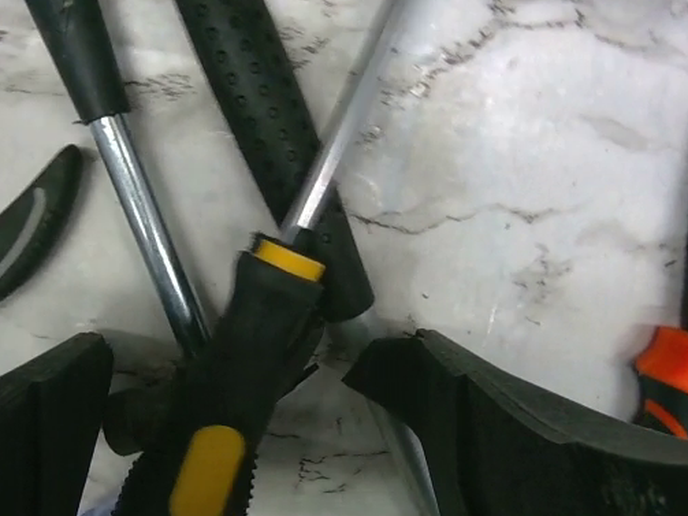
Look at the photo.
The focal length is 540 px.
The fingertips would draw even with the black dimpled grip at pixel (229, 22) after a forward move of 4 centimeters.
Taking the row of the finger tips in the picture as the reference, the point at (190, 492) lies below it.
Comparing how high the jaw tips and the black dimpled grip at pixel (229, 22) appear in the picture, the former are lower.
